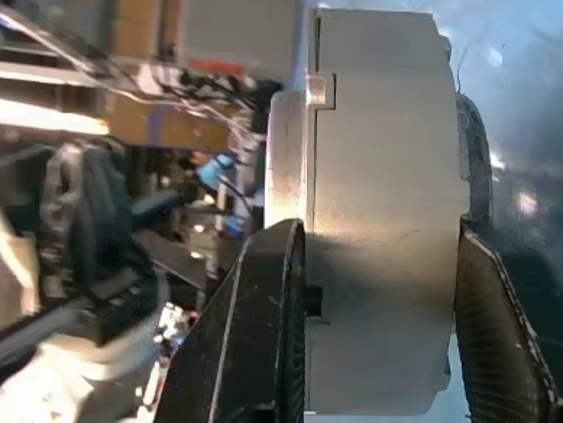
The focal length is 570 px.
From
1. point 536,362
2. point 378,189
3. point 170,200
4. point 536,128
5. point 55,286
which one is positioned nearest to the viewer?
point 536,362

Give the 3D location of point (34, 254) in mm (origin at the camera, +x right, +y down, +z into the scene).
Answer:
(-113, 19, 267)

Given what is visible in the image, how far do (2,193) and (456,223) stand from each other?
0.242 meters

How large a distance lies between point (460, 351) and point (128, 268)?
0.710 ft

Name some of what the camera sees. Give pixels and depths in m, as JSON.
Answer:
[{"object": "motor housing", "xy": [382, 123], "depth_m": 0.094}]

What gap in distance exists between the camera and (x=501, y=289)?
0.236 feet

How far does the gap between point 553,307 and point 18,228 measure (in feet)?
0.838

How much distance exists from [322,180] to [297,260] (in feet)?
0.046

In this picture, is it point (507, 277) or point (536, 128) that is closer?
point (507, 277)

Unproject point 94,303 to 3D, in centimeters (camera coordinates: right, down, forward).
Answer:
(-8.5, 4.2, 26.8)

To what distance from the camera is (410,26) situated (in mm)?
109

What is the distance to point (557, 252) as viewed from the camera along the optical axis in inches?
5.77

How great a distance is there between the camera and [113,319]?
0.281m

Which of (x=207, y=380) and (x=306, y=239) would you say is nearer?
(x=207, y=380)

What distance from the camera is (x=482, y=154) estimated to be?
0.103 meters

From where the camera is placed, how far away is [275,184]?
10.5cm

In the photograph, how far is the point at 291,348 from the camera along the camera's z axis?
7.1 cm

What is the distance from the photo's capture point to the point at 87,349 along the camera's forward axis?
0.293m
